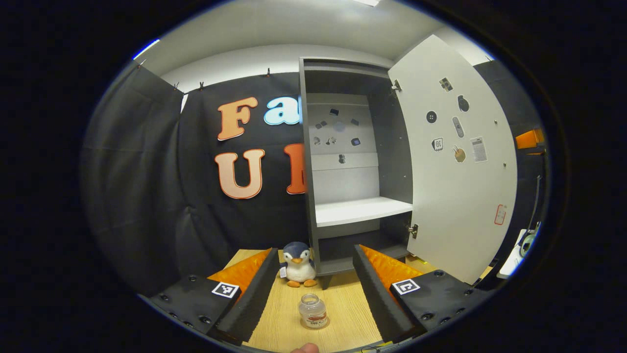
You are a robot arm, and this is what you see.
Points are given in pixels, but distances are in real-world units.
The Euclidean distance from point x=239, y=224 to point x=384, y=171 measures 709 mm.
Going straight from point x=290, y=61 to point x=341, y=202 covers 1018 mm.
The segment joining point x=256, y=239 and point x=331, y=183 has a length of 507 mm.
In the depth comparison of point x=236, y=199 and point x=341, y=202, the closer one is point x=341, y=202.
Measured from the camera, point x=384, y=171 is 524 mm away.
